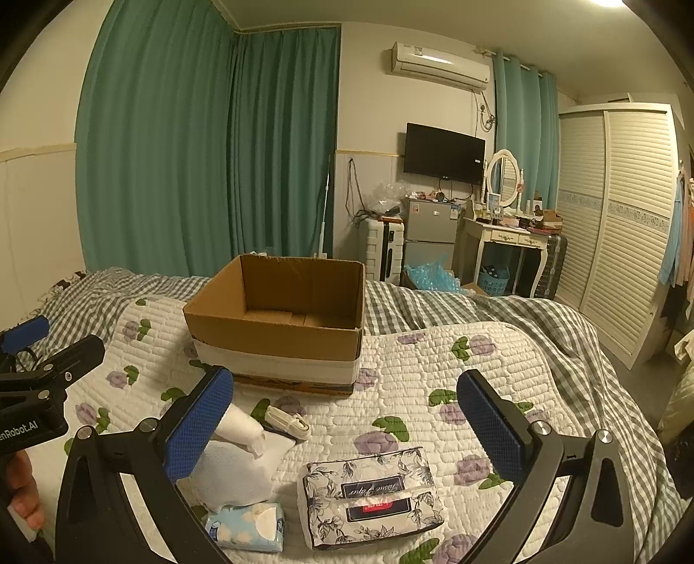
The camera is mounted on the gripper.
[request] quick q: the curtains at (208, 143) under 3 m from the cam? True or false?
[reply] True
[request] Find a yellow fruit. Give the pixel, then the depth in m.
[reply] Not in frame
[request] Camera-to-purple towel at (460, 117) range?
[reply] No purple towel in this image
